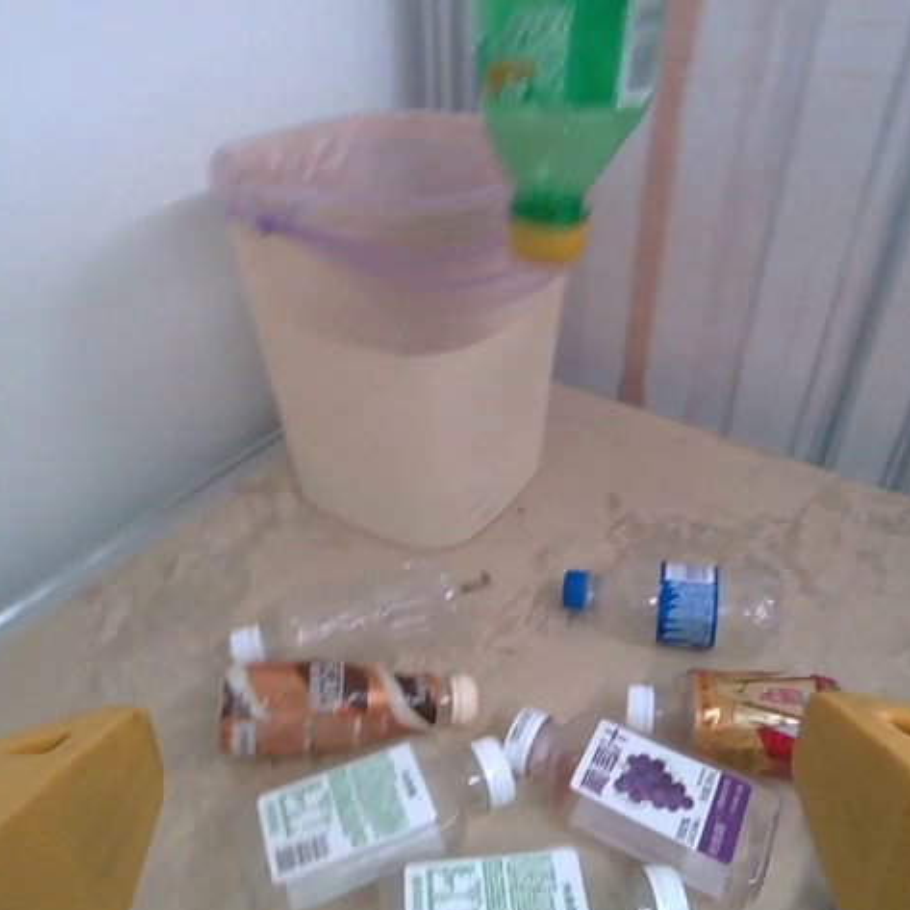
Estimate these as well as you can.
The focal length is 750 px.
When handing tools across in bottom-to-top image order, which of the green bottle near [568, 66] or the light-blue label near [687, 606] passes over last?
the green bottle
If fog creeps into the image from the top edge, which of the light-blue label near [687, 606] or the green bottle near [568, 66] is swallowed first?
the green bottle
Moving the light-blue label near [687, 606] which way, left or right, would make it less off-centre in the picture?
left
